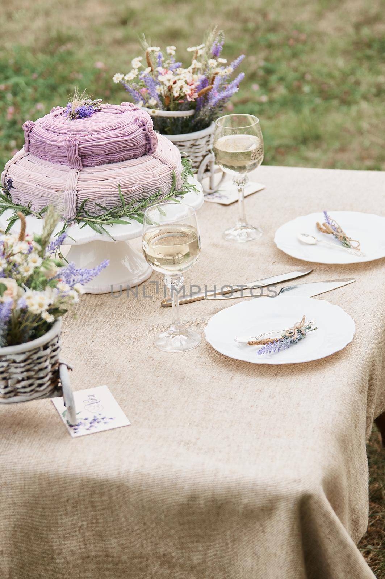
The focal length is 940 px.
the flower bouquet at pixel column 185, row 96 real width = 0.19 m.
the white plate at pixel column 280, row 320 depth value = 1.30 m.
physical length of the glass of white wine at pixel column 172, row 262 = 0.19 m.
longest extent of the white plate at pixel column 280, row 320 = 0.20 m.
